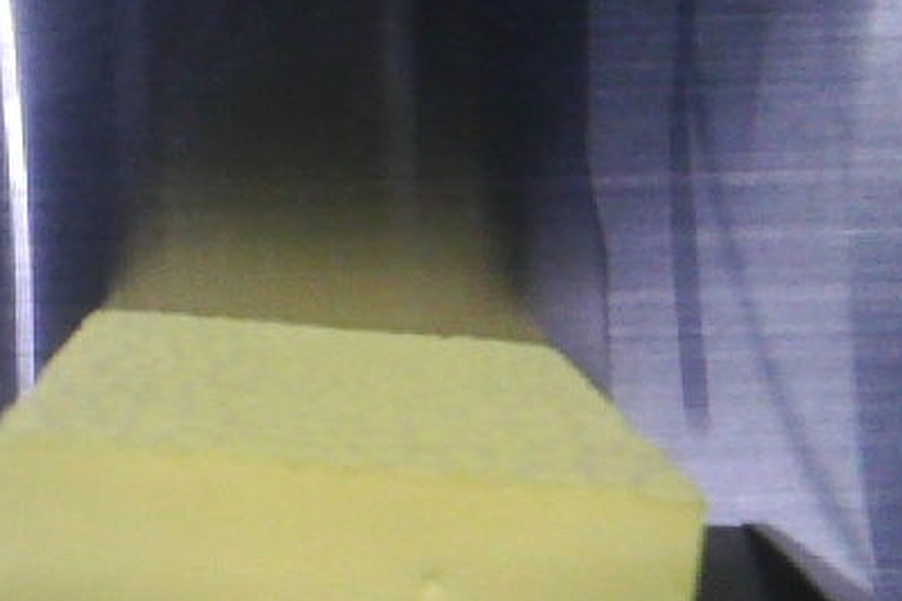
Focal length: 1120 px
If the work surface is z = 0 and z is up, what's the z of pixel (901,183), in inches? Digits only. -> 0.0
